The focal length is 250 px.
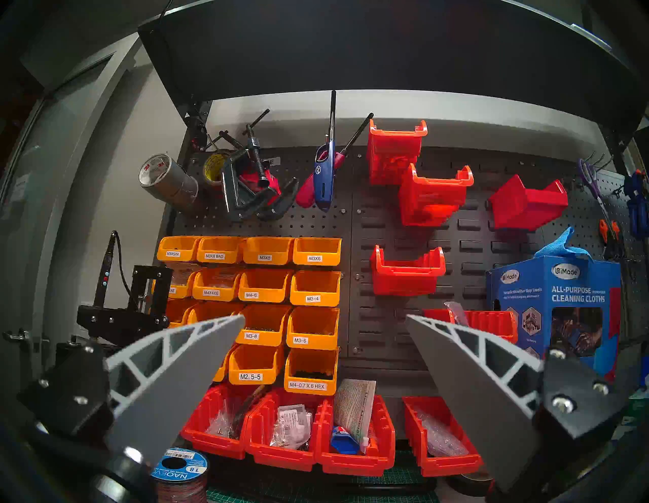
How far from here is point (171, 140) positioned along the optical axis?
84.6cm

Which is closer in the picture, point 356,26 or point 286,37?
point 356,26

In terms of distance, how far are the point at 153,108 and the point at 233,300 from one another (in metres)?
0.977

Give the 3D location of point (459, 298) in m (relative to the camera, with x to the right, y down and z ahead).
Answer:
(0.287, 0.097, 0.501)

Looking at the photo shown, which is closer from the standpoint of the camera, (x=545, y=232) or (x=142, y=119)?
(x=545, y=232)

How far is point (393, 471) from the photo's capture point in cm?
38.9

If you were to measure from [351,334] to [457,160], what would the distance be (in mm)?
487

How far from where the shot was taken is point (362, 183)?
584 mm

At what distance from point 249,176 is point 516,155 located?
2.186ft

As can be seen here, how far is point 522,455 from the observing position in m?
0.045

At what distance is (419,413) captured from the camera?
0.399 meters

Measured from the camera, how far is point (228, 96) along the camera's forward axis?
2.183 ft

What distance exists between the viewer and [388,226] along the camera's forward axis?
553mm

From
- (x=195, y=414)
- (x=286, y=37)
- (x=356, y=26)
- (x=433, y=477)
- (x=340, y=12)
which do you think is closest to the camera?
(x=195, y=414)

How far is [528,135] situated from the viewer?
2.295 feet

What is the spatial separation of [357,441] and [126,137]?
4.173 feet

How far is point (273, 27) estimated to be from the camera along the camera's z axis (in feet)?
1.530

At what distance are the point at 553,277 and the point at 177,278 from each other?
67.6 cm

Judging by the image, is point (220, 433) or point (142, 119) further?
point (142, 119)

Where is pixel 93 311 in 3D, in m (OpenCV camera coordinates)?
(-0.356, 0.090, 0.321)

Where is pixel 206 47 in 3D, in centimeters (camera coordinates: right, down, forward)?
(-28.4, -49.8, 50.5)

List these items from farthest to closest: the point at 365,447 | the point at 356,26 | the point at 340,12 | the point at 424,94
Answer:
1. the point at 424,94
2. the point at 356,26
3. the point at 340,12
4. the point at 365,447

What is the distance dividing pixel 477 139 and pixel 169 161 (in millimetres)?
855
